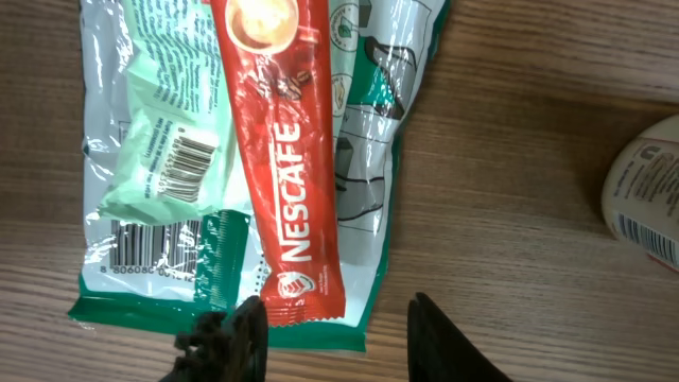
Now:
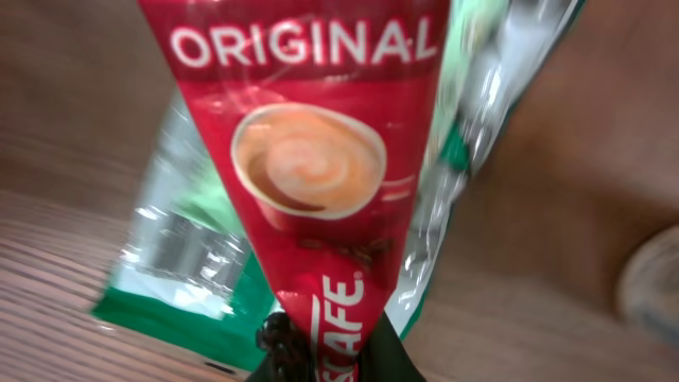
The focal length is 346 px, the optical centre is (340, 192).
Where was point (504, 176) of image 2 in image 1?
[451, 104]
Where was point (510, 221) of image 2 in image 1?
[468, 151]
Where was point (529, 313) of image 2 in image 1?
[509, 244]
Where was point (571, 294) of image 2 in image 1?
[551, 217]
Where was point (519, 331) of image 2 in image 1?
[501, 264]
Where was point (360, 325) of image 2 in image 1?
moved
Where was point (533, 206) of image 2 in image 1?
[490, 130]
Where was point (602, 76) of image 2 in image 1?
out of view
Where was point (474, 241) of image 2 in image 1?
[433, 180]
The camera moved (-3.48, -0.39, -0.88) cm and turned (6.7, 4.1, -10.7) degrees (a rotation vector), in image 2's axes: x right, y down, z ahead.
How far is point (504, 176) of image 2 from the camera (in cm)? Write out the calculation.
Same point in image 1: (451, 104)
Lens distortion: small
Corrected for the turn = (451, 104) rotated by (-6.7, -4.1, 10.7) degrees = (433, 166)
Disparity in x = 433 - 504 = -71 px
Pixels from centre = 433 - 340 = 93 px
Depth = (focal length * move right - pixels from centre * move ahead) / disparity = (346 * (-3.48) - 93 * (-0.88)) / (-71) = (-1204.08 - (-81.84)) / (-71) = -1122.24 / (-71) = 15.8 cm
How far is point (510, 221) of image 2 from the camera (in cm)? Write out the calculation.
Same point in image 1: (468, 151)
Lens distortion: small
Corrected for the turn = (468, 151) rotated by (-6.7, -4.1, 10.7) degrees = (442, 213)
Disparity in x = 442 - 510 = -68 px
Pixels from centre = 442 - 340 = 102 px
Depth = (focal length * move right - pixels from centre * move ahead) / disparity = (346 * (-3.48) - 102 * (-0.88)) / (-68) = (-1204.08 - (-89.76)) / (-68) = -1114.32 / (-68) = 16.4 cm
